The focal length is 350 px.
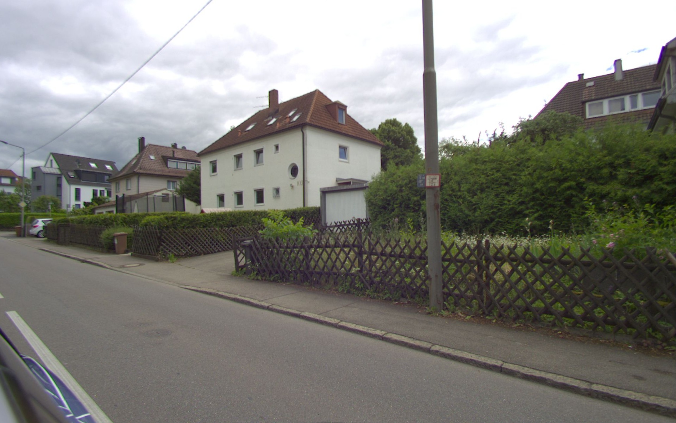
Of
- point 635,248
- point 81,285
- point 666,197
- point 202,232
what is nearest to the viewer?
point 635,248

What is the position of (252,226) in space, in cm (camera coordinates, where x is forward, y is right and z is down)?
(1576, -361, 71)

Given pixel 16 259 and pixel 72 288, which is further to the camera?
pixel 16 259

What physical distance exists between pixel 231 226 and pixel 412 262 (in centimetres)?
1089

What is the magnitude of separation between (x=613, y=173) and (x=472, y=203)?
9.59ft

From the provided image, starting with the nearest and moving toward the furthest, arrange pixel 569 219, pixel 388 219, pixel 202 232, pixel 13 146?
pixel 569 219
pixel 388 219
pixel 202 232
pixel 13 146

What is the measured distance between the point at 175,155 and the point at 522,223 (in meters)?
47.2

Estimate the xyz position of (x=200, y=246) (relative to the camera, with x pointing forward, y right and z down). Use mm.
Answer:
(13836, -5197, 1398)

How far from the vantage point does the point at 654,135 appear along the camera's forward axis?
288 inches

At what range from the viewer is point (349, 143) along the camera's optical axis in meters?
25.5

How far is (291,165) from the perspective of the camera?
23.1 m

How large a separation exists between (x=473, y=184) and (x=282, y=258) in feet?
17.4

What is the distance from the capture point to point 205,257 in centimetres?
1312

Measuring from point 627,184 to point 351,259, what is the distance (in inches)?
226

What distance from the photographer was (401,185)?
10734mm

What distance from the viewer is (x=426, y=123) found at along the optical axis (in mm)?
5429

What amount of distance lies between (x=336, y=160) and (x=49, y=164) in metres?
69.2

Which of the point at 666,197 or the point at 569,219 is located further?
the point at 569,219

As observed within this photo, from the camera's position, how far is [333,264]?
744 cm

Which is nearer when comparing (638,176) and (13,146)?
(638,176)

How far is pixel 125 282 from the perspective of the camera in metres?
8.97

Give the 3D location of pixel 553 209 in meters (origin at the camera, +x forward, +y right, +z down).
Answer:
(8.10, 5.09, -0.01)

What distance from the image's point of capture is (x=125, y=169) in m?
44.5
